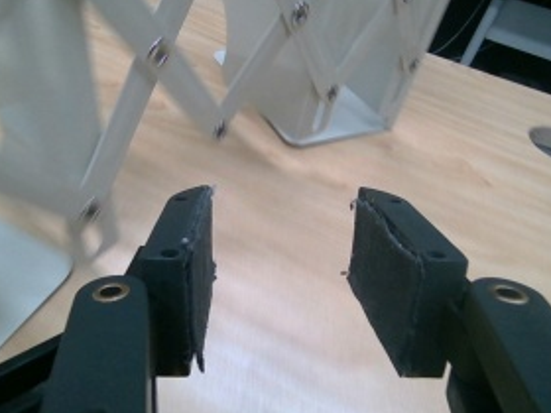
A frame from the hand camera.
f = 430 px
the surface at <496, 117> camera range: 35 cm.
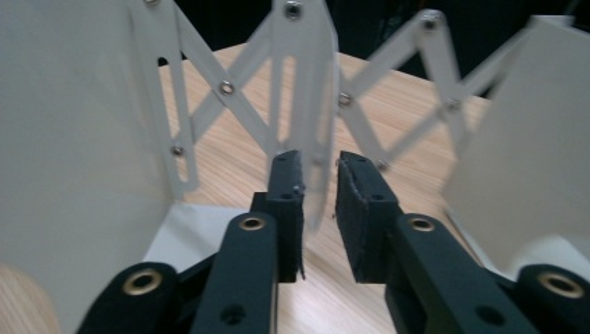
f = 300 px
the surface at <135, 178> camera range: 18 cm.
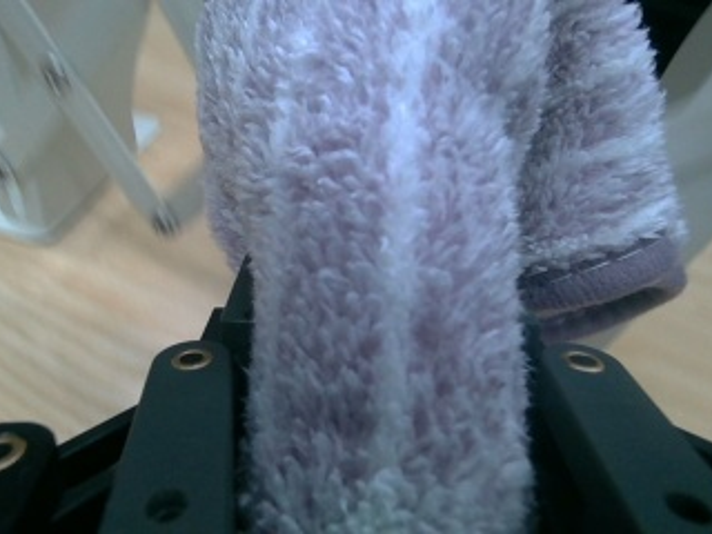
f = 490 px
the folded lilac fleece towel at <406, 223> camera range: 7 cm.
